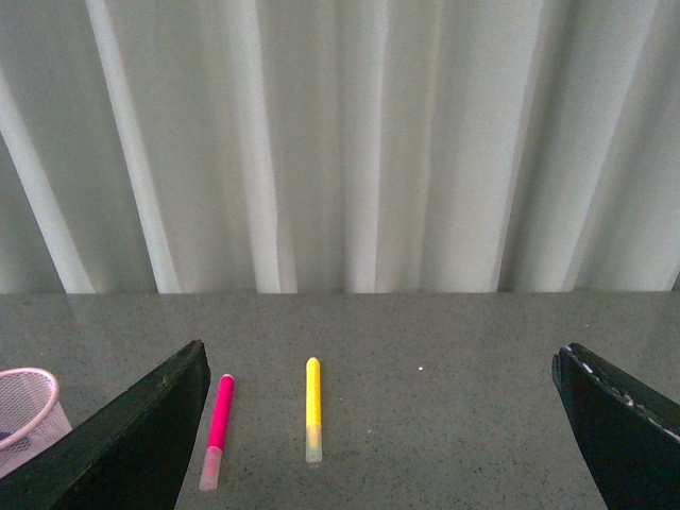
Counting only the direction the gripper points, the pink pen is ahead of the jaw tips by 9.2 in.
Relative to the jaws, the side-to-side position of the pink pen is 5.2 in to the left.
The gripper-frame vertical offset from the gripper line to the pink pen comes out to 11.1 in down.
